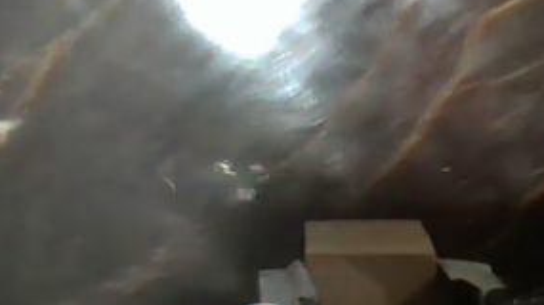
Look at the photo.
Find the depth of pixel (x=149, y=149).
254mm

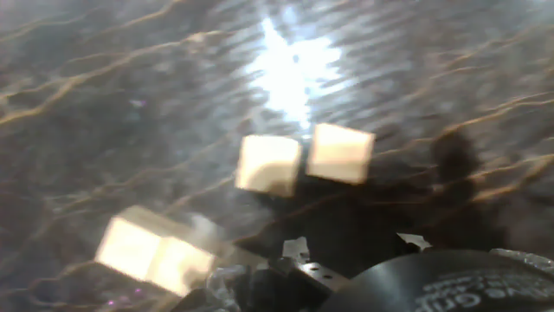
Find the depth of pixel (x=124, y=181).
237mm

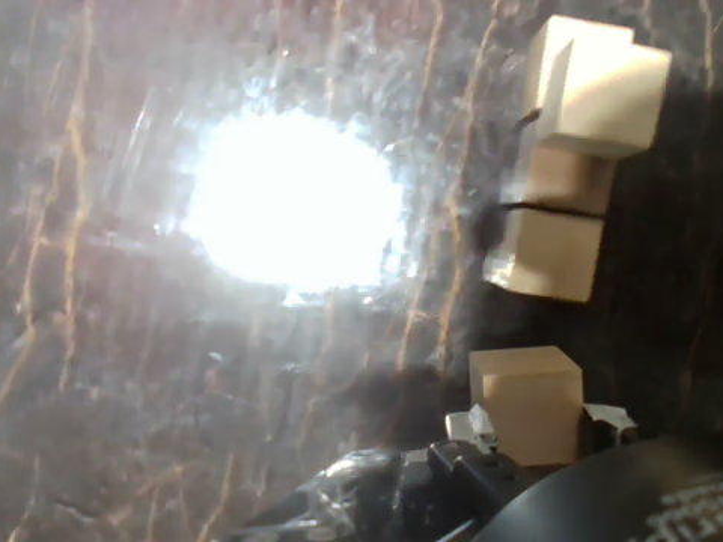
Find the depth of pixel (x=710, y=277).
265mm

